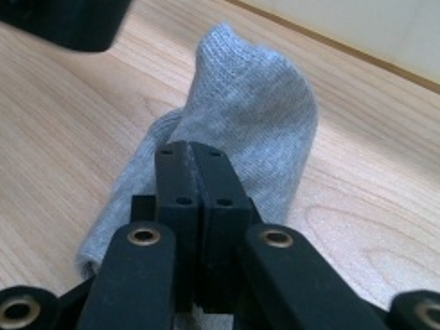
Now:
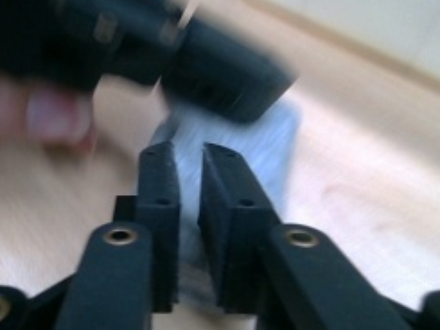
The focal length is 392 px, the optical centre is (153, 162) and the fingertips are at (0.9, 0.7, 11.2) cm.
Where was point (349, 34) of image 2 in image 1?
[327, 29]
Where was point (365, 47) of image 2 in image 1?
[345, 41]
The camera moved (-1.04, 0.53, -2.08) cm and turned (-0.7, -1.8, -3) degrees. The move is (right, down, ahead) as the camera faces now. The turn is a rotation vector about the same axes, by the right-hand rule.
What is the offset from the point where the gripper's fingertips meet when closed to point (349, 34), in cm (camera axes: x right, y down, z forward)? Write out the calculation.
In image 1: (327, 29)
Lens distortion: small
Corrected for the turn = (327, 29) rotated by (0.7, 1.8, 3) degrees = (350, 31)
Shift in y = 31 - 34 = -3 px, too small to triangulate
Depth by eye ≈ 18.9 cm
Right of the camera = (x - centre x) * depth / focal length = (349 - 153) * 18.9 / 392 = 9.4 cm
Down from the camera = (y - centre y) * depth / focal length = (34 - 162) * 18.9 / 392 = -6.2 cm
From the fingertips = (right, down, depth) - fingertips = (9.4, -6.2, 18.9) - (0.9, 0.7, 11.2) = (8.5, -6.9, 7.7) cm
Between the fingers? no
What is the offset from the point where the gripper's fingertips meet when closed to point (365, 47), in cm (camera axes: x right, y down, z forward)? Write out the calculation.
In image 1: (345, 41)
Lens distortion: small
Corrected for the turn = (345, 41) rotated by (0.7, 1.8, 3) degrees = (368, 44)
Shift in x = 368 - 365 = 3 px, too small to triangulate
Depth by eye ≈ 18.7 cm
Right of the camera = (x - centre x) * depth / focal length = (365 - 153) * 18.7 / 392 = 10.1 cm
Down from the camera = (y - centre y) * depth / focal length = (47 - 162) * 18.7 / 392 = -5.5 cm
From the fingertips = (right, down, depth) - fingertips = (10.1, -5.5, 18.7) - (0.9, 0.7, 11.2) = (9.2, -6.2, 7.5) cm
Between the fingers? no
